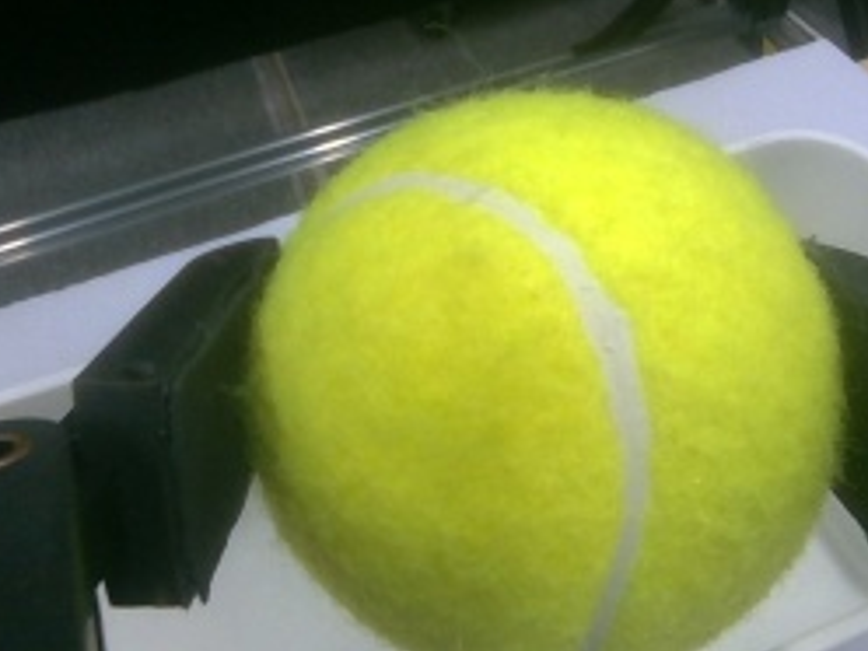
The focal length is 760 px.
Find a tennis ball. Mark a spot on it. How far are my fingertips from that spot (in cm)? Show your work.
Where the fingertips would meet: at (520, 278), depth ~ 11.2 cm
Tennis ball: at (547, 386), depth ~ 6.7 cm
Ahead = object depth - fingertip depth = 6.7 - 11.2 = -4.5 cm
Right of the fingertips ~ -0.1 cm
Down from the fingertips ~ 0.7 cm
Straight-line distance = sqrt(ahead**2 + right**2 + down**2) = sqrt((-4.5)**2 + (-0.1)**2 + 0.7**2) = 4.6 cm
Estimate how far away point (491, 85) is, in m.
1.326
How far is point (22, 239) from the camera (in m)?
1.121
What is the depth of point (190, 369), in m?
0.070
